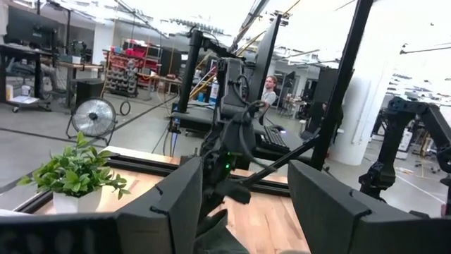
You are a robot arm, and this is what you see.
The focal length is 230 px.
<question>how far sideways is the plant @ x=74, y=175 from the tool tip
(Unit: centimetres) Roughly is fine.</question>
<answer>30 cm to the left</answer>
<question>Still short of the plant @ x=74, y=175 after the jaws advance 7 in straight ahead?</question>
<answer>yes</answer>
